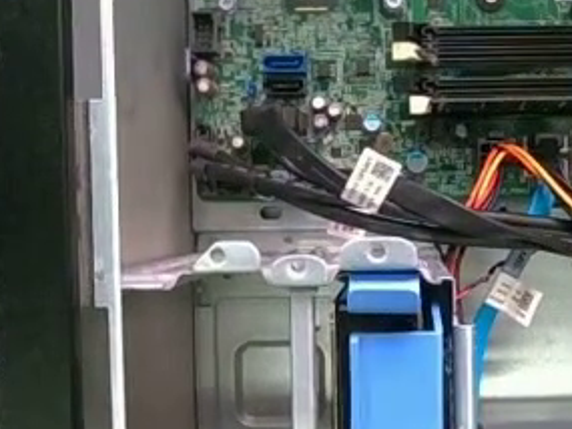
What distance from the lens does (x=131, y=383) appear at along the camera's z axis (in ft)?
0.842

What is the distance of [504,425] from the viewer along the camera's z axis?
1.079 ft

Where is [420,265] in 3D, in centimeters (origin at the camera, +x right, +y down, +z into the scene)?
(3.2, 1.2, 18.4)

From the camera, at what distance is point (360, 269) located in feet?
0.587

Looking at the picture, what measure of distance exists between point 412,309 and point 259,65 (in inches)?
6.76

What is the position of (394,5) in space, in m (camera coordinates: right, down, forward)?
(0.043, -0.083, 0.314)

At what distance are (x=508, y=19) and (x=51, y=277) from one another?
215 mm

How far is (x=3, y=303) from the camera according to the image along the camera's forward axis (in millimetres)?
172

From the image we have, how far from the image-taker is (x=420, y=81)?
30.4cm

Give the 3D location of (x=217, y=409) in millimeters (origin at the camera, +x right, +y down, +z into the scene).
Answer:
(-28, 83, 341)

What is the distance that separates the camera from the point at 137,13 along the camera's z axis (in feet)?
0.866

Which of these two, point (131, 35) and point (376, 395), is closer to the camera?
point (376, 395)

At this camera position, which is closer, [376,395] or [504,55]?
[376,395]

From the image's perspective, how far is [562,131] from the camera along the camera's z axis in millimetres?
302

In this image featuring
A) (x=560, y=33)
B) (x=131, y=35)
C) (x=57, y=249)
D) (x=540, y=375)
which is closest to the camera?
(x=57, y=249)

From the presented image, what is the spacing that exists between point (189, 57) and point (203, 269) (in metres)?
0.156

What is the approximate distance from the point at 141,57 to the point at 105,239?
106 millimetres

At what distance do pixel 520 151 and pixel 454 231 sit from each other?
0.045 m

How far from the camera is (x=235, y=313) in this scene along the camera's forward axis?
0.341 metres

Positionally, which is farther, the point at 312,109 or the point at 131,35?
the point at 312,109

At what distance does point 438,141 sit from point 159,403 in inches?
5.69

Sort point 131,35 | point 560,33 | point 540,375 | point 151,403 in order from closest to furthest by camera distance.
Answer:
1. point 131,35
2. point 151,403
3. point 560,33
4. point 540,375

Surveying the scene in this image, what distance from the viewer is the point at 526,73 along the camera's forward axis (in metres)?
0.305
